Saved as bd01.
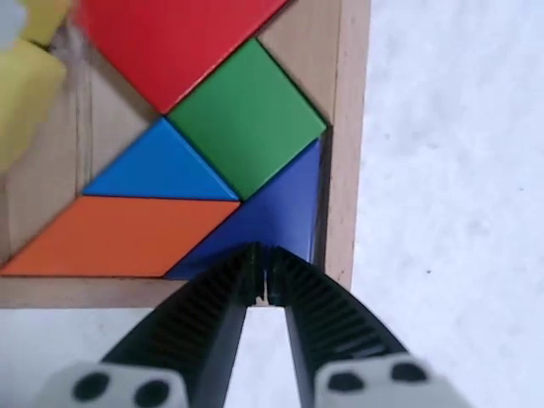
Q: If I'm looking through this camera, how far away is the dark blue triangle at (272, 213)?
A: About 122 millimetres from the camera.
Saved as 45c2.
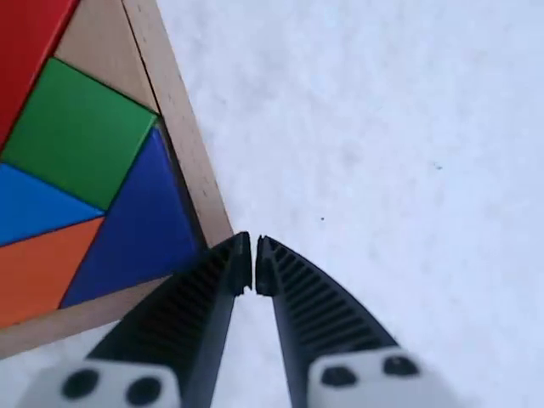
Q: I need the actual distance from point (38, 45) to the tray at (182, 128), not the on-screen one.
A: Estimated: 47 millimetres.
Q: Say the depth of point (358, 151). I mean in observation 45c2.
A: Its depth is about 141 millimetres.
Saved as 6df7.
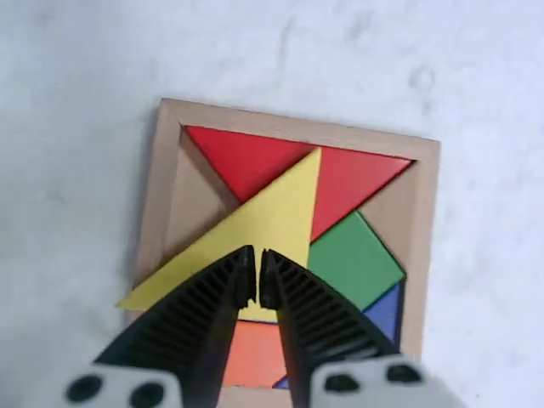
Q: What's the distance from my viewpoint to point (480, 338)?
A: Looks like 171 millimetres.
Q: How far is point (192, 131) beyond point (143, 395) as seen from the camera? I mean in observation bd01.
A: 43 millimetres more distance.
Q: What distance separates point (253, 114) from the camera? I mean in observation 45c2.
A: Point (253, 114) sits about 136 millimetres away.
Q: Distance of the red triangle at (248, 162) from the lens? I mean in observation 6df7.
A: The camera is 156 millimetres from the red triangle at (248, 162).
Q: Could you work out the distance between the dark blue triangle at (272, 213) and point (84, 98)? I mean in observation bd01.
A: Straight line: 67 millimetres.
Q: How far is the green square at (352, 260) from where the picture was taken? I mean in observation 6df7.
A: About 155 millimetres from the camera.
